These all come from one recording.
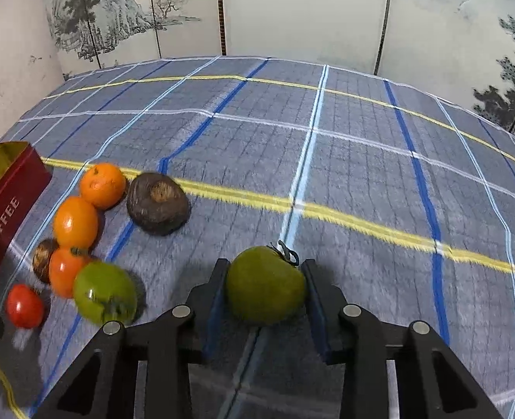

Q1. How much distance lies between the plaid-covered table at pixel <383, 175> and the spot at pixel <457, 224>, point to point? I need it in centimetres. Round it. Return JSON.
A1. {"estimate_cm": 8}

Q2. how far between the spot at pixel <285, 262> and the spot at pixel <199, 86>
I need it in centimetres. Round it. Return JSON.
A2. {"estimate_cm": 28}

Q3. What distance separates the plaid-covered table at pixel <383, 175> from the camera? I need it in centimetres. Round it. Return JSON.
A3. {"estimate_cm": 17}

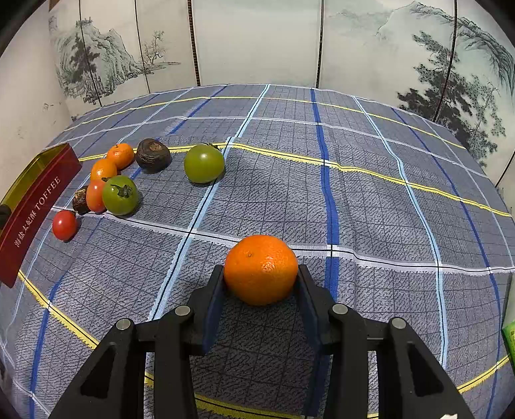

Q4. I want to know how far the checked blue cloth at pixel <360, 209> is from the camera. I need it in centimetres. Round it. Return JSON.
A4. {"estimate_cm": 16}

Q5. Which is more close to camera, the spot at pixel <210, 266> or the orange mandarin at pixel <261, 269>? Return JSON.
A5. {"estimate": "orange mandarin at pixel <261, 269>"}

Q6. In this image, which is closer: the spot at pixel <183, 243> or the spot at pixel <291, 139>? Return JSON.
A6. {"estimate": "spot at pixel <183, 243>"}

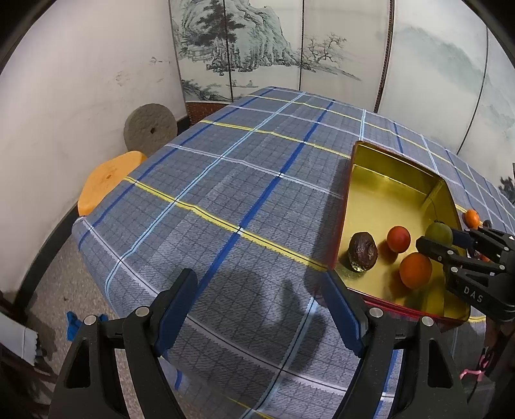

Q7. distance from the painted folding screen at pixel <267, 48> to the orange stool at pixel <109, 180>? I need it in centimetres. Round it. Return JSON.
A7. {"estimate_cm": 109}

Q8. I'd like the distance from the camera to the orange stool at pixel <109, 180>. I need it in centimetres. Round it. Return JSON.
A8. {"estimate_cm": 54}

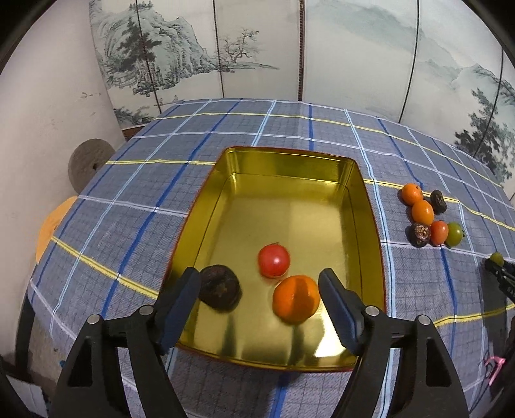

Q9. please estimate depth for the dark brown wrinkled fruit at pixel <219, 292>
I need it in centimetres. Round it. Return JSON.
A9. {"estimate_cm": 16}

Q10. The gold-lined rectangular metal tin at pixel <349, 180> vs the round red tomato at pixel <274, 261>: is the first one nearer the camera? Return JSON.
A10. {"estimate": false}

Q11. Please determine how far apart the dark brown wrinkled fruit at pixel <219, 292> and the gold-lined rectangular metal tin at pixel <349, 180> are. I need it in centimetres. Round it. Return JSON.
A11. {"estimate_cm": 21}

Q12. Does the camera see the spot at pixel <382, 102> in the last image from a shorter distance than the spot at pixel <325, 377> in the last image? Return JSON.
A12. {"estimate": false}

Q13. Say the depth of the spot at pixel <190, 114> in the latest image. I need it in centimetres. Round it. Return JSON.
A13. {"estimate_cm": 47}

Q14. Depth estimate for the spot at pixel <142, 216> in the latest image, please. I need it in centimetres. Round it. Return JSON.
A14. {"estimate_cm": 24}

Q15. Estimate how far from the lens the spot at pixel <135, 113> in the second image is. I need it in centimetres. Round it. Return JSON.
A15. {"estimate_cm": 37}

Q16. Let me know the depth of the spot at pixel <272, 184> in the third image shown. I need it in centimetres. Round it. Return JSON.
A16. {"estimate_cm": 26}

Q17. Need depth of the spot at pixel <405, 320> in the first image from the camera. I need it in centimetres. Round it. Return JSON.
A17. {"estimate_cm": 10}

